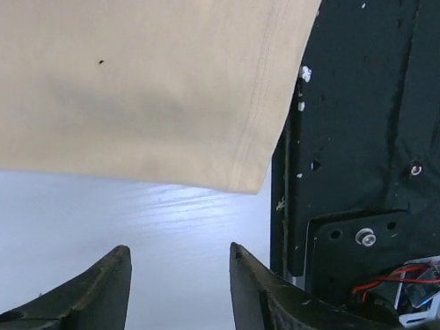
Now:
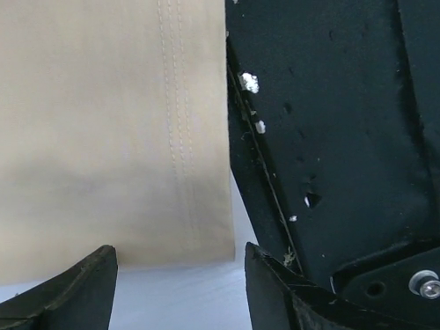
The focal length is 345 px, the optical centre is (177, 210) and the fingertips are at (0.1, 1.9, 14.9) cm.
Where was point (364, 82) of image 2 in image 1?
[373, 96]
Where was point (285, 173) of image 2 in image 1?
[305, 142]
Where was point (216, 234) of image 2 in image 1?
[253, 172]
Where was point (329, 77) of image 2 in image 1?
[354, 86]
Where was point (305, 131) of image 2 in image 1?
[328, 117]
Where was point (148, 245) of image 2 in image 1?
[204, 170]
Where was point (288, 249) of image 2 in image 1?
[282, 198]
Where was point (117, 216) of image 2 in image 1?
[190, 144]
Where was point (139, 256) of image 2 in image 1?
[195, 177]
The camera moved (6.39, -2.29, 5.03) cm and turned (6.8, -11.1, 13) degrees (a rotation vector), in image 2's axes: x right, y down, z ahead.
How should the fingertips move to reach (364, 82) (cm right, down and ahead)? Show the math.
In image 1: (373, 96)
Lens distortion: small
With the camera's turn undone = (373, 96) rotated by (-6.8, 11.1, -13) degrees = (431, 76)
Disparity in x = 431 - 364 = 67 px
Pixels from centre = 431 - 177 = 254 px
Depth = (focal length * move right - pixels from centre * move ahead) / disparity = (345 * 6.39 - 254 * 5.03) / 67 = (2204.55 - 1277.62) / 67 = 926.93 / 67 = 13.8 cm
Right of the camera ~ 7.7 cm
Down from the camera ~ -5.1 cm
From the fingertips = (right, down, depth) - fingertips = (7.7, -5.1, 13.8) - (0.1, 1.9, 14.9) = (7.6, -7.0, -1.1) cm
Between the fingers? no
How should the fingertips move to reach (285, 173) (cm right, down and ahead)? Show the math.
In image 1: (305, 142)
Lens distortion: small
With the camera's turn undone = (305, 142) rotated by (-6.8, 11.1, -13) degrees = (367, 143)
Disparity in x = 367 - 285 = 82 px
Pixels from centre = 367 - 177 = 190 px
Depth = (focal length * move right - pixels from centre * move ahead) / disparity = (345 * 6.39 - 190 * 5.03) / 82 = (2204.55 - 955.7) / 82 = 1248.85 / 82 = 15.2 cm
Right of the camera = (x - centre x) * depth / focal length = (285 - 177) * 15.2 / 345 = 4.8 cm
Down from the camera = (y - centre y) * depth / focal length = (173 - 210) * 15.2 / 345 = -1.6 cm
From the fingertips = (right, down, depth) - fingertips = (4.8, -1.6, 15.2) - (0.1, 1.9, 14.9) = (4.7, -3.5, 0.3) cm
Between the fingers? no
